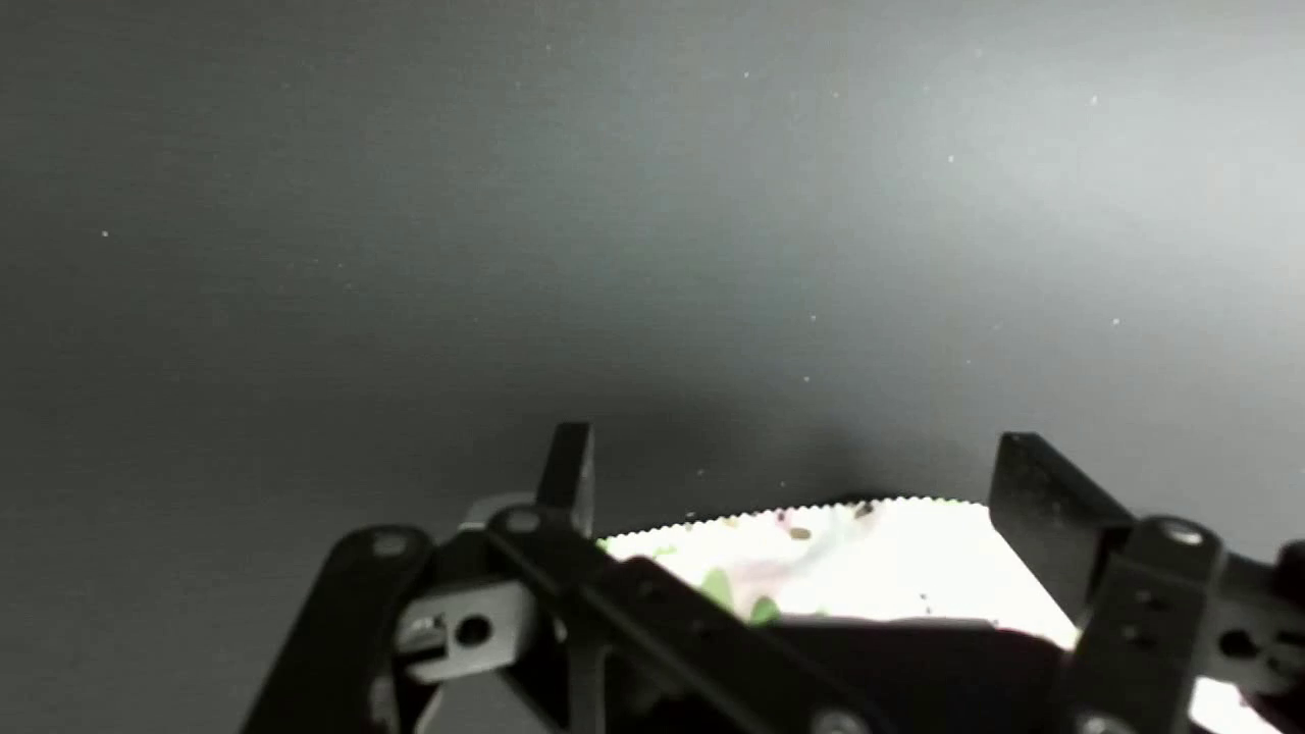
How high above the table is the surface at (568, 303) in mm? 0 mm
